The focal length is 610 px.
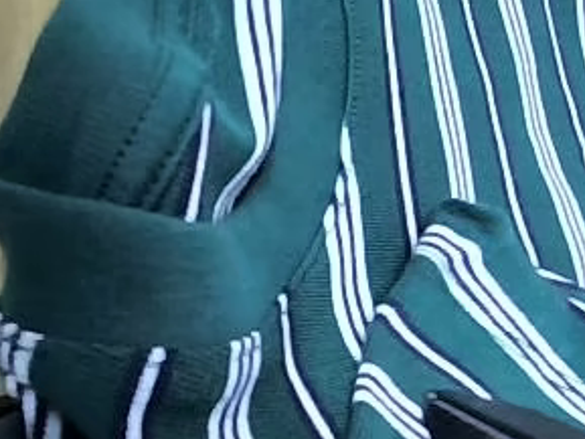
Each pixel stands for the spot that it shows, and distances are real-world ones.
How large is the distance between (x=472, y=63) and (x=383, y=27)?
0.032 meters

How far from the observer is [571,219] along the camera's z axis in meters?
0.177

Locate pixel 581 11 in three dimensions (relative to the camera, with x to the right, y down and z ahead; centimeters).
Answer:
(8.9, -6.2, 21.6)

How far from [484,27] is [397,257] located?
86mm

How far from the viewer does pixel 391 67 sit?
0.158 m

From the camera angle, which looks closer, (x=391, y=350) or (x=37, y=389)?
(x=37, y=389)

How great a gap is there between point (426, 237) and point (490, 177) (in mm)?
37

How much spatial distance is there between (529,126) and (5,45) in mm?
135

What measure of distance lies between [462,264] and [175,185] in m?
0.068

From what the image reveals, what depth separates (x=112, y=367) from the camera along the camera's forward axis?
88 mm

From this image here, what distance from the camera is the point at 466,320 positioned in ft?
0.439

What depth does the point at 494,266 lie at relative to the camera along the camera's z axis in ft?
0.469

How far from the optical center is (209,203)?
0.357 feet

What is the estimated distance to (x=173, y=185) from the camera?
0.105 meters

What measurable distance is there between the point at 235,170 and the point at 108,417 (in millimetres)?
51

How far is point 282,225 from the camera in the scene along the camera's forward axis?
4.59 inches

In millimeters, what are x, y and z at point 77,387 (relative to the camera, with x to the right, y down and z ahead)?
(-32, 24, 86)

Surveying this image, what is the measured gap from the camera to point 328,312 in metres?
0.118

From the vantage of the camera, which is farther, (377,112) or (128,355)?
(377,112)

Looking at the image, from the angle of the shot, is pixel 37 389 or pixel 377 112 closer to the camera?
pixel 37 389

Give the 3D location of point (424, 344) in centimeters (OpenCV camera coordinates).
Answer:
(2.7, 2.6, 12.7)
